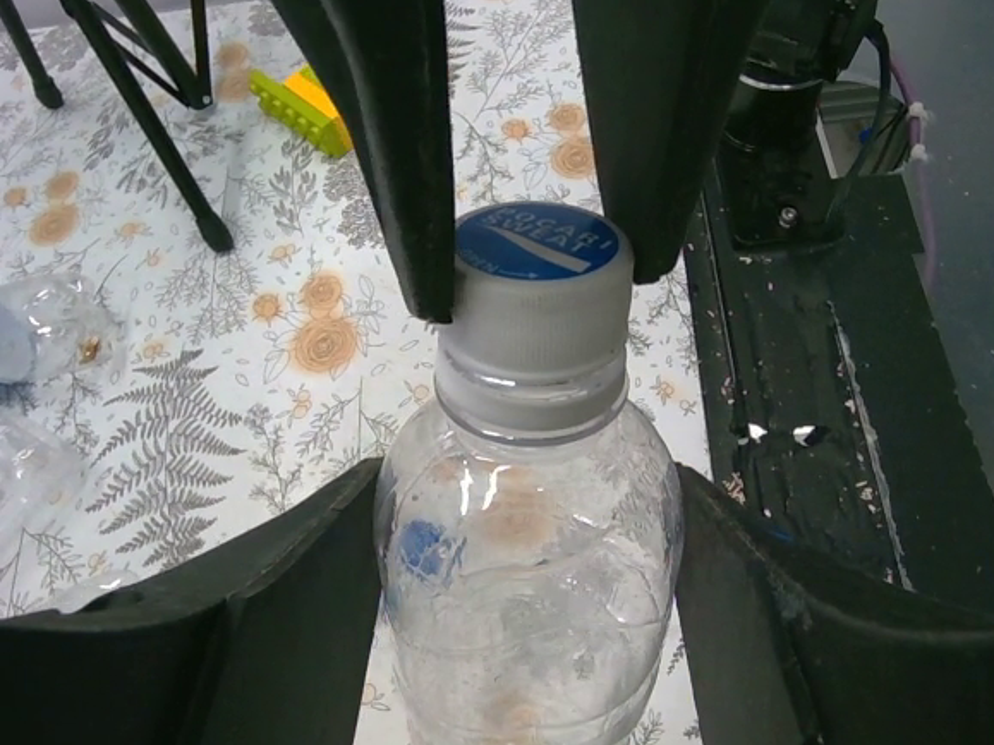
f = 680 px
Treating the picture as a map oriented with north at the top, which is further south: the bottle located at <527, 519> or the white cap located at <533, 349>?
the bottle
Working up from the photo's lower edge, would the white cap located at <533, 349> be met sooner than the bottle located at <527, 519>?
no
